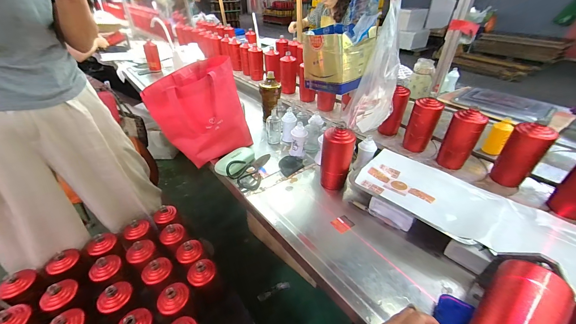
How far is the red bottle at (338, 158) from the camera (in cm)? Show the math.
Endpoints: (341, 126), (330, 190)
Real size ≈ 18.4 cm
Size in pixels = √((341 − 330)² + (190 − 126)²) = 65 px
Focal length ≈ 240 px
Depth = focal length × real size ÷ size in pixels = 240 × 18.4 ÷ 65 = 67.9 cm
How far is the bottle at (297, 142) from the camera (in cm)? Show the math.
Endpoints: (300, 121), (295, 156)
Real size ≈ 12.2 cm
Size in pixels = √((300 − 295)² + (156 − 121)²) = 35 px
Depth = focal length × real size ÷ size in pixels = 240 × 12.2 ÷ 35 = 83.7 cm
